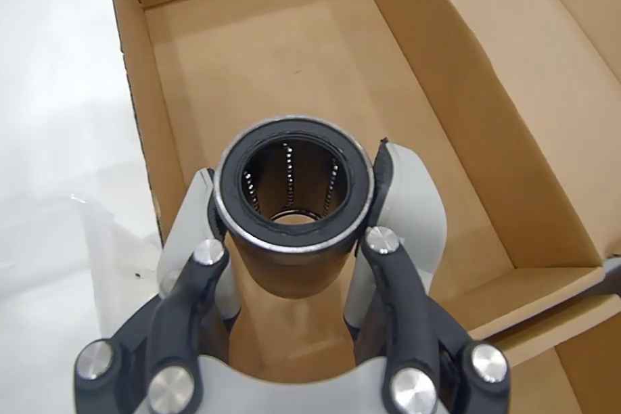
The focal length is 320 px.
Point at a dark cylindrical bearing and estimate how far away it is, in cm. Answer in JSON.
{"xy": [292, 183], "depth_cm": 13.5}
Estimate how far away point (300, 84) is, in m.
0.260
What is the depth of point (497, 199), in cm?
21.6
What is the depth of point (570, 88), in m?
0.222
